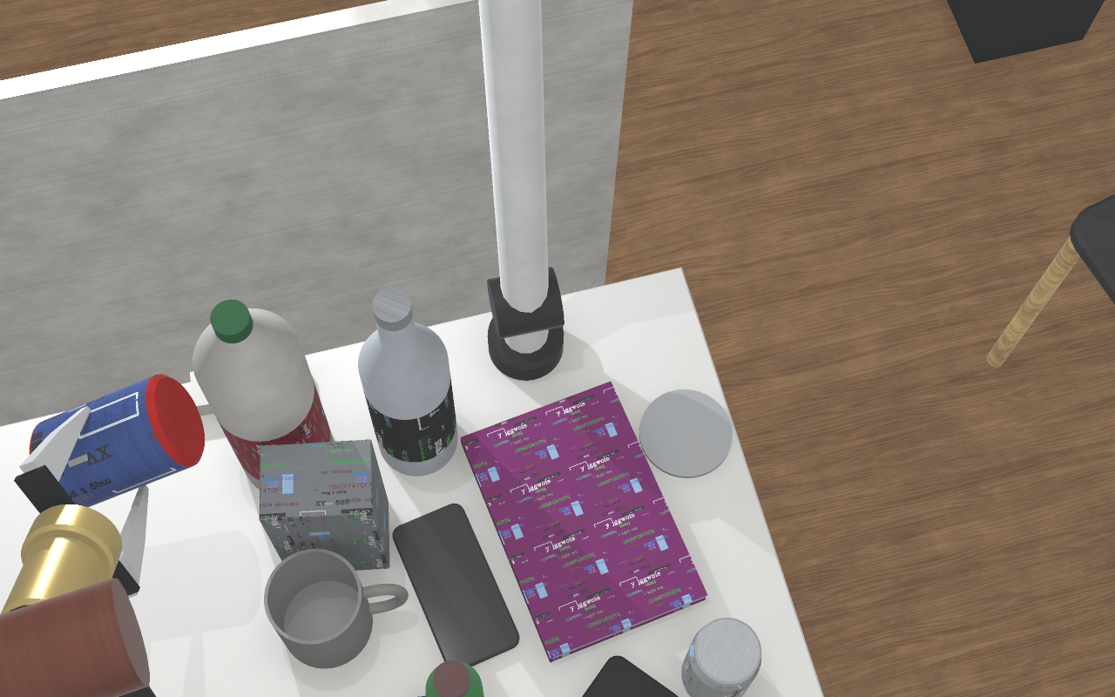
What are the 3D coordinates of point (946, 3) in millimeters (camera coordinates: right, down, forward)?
(712, -632, 2815)

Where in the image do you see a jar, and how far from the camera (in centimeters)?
[721, 659], 128.0 centimeters

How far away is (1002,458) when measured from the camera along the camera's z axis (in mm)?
2466

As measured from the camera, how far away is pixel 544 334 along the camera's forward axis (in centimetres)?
145.0

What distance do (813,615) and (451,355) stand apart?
3.514 feet

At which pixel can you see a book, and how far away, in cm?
[582,521], 141.7 cm

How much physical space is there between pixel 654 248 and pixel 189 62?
128.6 cm

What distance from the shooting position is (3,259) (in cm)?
165.2

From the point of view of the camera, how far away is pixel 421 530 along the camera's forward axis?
4.662 feet

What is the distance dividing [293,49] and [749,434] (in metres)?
1.24

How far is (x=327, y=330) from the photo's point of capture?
2.02 m

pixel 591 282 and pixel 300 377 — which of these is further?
pixel 591 282

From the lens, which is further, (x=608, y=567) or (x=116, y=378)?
(x=116, y=378)

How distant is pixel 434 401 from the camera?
1301mm

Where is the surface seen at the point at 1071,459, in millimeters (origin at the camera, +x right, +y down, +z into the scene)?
(825, 178, 2467)

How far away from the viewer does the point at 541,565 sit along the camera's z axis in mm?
1400

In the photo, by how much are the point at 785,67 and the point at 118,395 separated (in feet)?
6.08

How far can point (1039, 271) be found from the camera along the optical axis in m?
2.60

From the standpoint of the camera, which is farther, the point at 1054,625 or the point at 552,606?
the point at 1054,625
